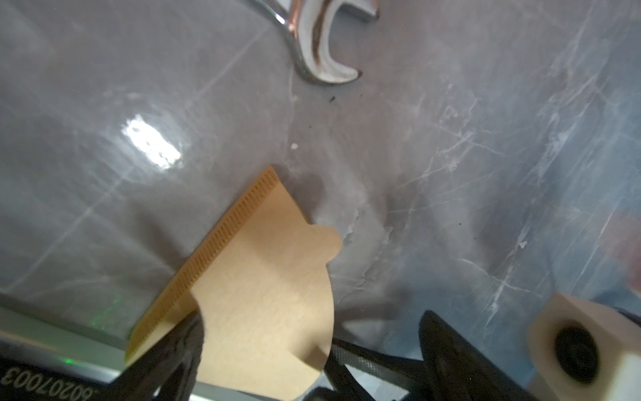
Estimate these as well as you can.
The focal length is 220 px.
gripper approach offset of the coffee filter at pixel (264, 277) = 0.008 m
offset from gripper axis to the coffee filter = left 0.019 m, up 0.017 m
